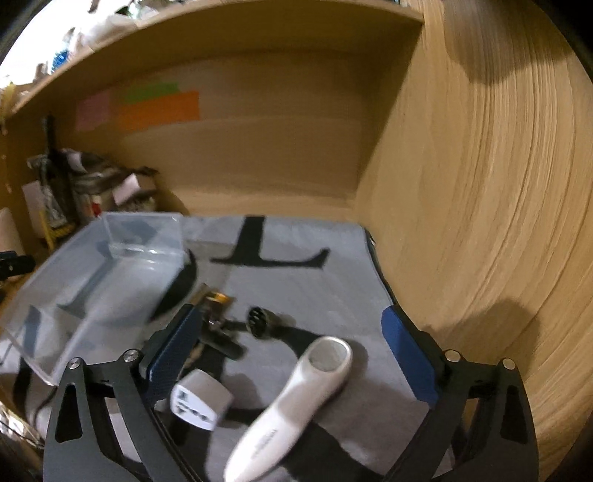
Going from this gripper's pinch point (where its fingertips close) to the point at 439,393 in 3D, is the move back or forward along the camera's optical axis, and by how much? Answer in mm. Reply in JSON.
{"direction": "back", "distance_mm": 78}

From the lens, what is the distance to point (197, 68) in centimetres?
31.4

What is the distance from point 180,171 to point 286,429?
48.0cm

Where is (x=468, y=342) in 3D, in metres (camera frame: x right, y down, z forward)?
(0.135, 0.073, 0.123)

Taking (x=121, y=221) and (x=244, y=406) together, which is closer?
(x=244, y=406)

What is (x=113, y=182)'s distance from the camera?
36.3 centimetres

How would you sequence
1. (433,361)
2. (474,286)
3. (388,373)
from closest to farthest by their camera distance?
(433,361), (474,286), (388,373)

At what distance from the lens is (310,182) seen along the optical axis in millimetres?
446

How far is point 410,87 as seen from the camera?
194 millimetres

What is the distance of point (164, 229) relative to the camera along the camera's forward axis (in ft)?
0.940

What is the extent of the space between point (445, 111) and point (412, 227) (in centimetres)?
13.0

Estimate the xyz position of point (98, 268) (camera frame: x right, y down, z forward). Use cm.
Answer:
(-31.4, 3.7, 27.6)

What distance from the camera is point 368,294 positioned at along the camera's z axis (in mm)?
274

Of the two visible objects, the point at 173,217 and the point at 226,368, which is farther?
the point at 173,217

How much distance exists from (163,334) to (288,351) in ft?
0.511

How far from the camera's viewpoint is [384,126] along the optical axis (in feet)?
0.942

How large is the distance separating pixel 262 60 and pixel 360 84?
0.187 meters

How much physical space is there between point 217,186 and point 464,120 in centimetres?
44.0

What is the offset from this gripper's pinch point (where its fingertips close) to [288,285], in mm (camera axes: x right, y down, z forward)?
(-4, 13, 161)

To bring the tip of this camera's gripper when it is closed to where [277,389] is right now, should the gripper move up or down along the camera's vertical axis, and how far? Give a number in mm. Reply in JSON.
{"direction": "down", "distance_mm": 87}

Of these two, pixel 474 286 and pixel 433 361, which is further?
pixel 474 286

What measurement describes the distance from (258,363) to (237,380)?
0.027 metres

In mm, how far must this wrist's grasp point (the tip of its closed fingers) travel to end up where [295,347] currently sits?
104

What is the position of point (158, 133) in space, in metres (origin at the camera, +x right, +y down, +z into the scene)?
(-0.279, -0.238, 0.381)

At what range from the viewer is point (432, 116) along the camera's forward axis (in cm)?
16.7

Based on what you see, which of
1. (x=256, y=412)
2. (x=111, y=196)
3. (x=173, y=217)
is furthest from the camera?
(x=111, y=196)

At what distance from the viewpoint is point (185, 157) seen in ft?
1.359
